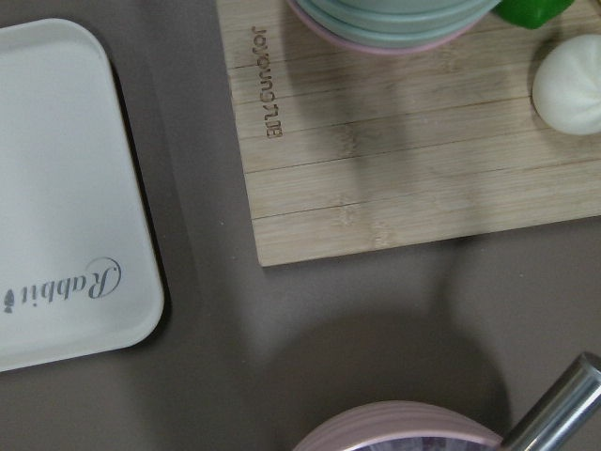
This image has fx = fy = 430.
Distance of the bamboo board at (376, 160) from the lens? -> 28.6 centimeters
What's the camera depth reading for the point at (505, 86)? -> 28.2 centimeters
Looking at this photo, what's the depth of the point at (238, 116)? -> 28.1 centimeters
